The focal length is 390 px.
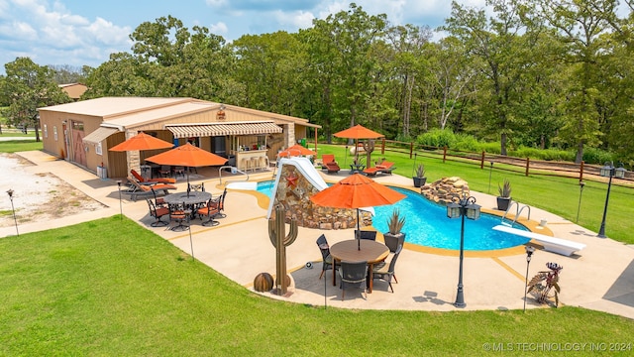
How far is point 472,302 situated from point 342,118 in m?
39.5

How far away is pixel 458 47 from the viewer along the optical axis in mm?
41344

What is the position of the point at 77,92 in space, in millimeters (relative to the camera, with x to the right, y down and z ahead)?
(-47140, -16885, 76312)

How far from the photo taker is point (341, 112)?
44.1 metres

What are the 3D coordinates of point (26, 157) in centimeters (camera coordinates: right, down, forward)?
(-2235, -164, 2977)

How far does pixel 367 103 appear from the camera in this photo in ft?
141

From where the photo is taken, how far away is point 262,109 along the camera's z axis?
5128 centimetres

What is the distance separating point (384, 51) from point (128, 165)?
35776 mm

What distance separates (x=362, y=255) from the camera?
30.2 feet

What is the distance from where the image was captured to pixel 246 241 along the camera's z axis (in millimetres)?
12188

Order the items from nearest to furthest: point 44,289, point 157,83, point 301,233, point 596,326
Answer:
point 596,326, point 44,289, point 301,233, point 157,83

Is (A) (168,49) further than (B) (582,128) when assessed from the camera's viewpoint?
Yes

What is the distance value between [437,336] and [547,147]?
44.2 m

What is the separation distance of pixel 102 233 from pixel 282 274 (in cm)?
737

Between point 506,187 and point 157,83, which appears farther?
point 157,83

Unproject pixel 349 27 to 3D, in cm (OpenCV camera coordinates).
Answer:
(341, -1602, 4106)

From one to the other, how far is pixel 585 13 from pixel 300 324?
3372cm

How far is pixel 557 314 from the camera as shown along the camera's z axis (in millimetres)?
7945

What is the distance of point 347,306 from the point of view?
8328mm

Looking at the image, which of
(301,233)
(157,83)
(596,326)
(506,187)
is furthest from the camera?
(157,83)

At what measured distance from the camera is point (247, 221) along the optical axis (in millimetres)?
14266

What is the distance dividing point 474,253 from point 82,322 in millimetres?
10030

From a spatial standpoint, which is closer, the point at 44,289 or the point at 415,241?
the point at 44,289
